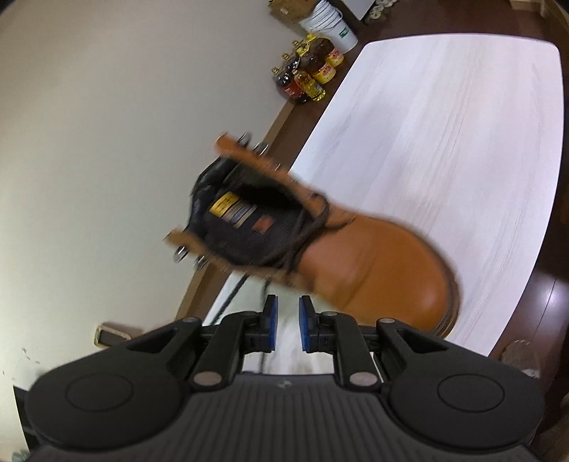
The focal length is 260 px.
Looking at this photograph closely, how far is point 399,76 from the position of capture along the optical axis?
0.373 meters

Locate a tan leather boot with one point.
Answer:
(373,256)

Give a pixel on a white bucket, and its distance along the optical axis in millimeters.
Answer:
(330, 28), 1505 millimeters

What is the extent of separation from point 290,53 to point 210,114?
849mm

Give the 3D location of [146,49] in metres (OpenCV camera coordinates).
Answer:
(-0.915, -1.262, 1.177)

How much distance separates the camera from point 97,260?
4.881ft

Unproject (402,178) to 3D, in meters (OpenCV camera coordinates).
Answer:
(0.154, -0.086, 0.320)

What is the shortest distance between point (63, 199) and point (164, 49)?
1176 mm

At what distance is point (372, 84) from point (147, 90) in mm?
1546

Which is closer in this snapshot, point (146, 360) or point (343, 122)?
point (146, 360)

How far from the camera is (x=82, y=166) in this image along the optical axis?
4.049 ft

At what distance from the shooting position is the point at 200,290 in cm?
200.4

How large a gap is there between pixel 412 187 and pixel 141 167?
167.5 centimetres

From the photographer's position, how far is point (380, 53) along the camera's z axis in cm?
42.8

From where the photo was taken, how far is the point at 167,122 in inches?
57.95

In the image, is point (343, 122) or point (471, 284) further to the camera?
point (343, 122)

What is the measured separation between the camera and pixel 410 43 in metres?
0.371

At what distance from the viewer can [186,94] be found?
4.803 feet

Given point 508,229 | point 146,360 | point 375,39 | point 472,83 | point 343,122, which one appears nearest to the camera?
point 146,360

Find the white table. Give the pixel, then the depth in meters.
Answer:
(444, 124), 0.288 meters
